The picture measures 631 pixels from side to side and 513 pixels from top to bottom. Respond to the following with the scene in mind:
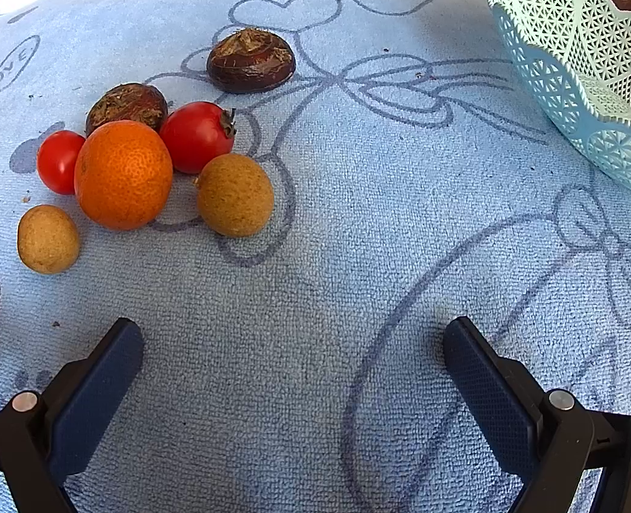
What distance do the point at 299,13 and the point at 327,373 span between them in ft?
0.721

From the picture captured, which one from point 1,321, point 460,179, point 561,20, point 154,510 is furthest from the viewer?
point 561,20

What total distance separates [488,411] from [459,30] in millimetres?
241

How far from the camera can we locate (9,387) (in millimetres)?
94

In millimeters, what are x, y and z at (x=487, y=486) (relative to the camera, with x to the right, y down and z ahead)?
(53, 71, 90)

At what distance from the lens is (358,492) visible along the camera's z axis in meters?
0.090

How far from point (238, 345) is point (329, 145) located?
0.294 ft

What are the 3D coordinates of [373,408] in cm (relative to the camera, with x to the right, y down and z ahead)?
(1.7, 4.5, 10.4)

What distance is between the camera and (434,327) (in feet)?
0.382

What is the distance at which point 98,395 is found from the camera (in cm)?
7.7

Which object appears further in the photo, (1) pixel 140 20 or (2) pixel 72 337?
(1) pixel 140 20

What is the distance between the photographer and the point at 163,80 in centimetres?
17.4

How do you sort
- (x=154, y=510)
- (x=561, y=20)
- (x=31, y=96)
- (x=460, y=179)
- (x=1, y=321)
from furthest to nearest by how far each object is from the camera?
(x=561, y=20) → (x=31, y=96) → (x=460, y=179) → (x=1, y=321) → (x=154, y=510)

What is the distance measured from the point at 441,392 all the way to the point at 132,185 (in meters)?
0.117

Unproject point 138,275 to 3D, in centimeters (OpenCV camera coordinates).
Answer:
(-6.1, 0.8, 12.0)

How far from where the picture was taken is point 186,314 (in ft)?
0.377

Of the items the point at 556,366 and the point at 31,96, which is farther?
the point at 31,96

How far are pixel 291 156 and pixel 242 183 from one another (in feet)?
0.134

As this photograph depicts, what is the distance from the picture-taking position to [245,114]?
0.162 metres

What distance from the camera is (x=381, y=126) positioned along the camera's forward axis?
6.29 inches

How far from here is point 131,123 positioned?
113 millimetres

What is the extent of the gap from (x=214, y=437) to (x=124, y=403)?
0.099ft

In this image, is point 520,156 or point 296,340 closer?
point 296,340
